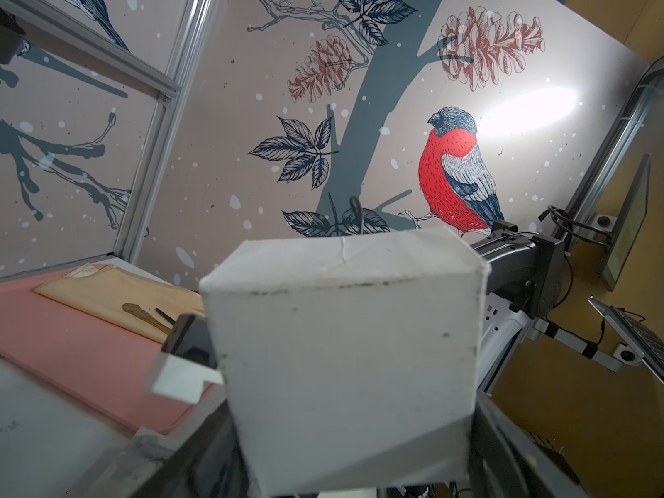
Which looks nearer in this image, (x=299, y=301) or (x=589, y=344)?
(x=299, y=301)

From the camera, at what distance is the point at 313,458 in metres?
0.08

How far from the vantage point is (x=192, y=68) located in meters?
0.71

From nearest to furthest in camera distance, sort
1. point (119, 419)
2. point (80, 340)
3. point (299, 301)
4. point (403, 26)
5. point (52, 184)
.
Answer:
point (299, 301) < point (119, 419) < point (80, 340) < point (52, 184) < point (403, 26)

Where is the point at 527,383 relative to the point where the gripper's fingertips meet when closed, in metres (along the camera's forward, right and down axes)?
(0.700, 0.577, 0.327)

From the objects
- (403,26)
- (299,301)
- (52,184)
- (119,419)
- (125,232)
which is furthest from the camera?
(125,232)

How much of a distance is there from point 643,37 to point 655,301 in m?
0.66

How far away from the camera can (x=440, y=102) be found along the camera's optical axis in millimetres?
642

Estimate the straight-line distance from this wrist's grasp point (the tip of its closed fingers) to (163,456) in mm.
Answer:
359

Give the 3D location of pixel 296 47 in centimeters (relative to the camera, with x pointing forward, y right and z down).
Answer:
(66.3, -8.0, -44.9)

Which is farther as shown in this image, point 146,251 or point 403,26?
point 146,251

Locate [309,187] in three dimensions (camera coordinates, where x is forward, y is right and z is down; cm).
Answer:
(71.8, -5.3, -14.7)

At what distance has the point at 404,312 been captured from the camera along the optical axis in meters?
0.07

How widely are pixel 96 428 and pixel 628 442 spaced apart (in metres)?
1.33

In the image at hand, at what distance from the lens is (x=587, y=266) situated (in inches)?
26.33

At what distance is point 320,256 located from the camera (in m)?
0.08

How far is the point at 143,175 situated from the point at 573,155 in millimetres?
1077

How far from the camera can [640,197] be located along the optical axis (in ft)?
1.72

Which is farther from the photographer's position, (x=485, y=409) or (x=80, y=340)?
(x=80, y=340)

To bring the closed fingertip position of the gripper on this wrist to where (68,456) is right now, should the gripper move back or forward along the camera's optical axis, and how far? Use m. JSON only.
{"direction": "forward", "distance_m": 0.248}

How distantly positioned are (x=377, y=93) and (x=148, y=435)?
0.71 meters

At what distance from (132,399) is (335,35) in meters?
0.76

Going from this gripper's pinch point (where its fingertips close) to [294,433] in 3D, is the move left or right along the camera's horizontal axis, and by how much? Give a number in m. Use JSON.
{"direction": "left", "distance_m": 0.018}

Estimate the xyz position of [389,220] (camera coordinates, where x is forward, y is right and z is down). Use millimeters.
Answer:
(707, 150, -70)

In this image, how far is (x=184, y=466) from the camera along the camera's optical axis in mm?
68

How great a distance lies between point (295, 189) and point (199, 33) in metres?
0.40

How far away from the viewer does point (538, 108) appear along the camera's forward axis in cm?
62.3
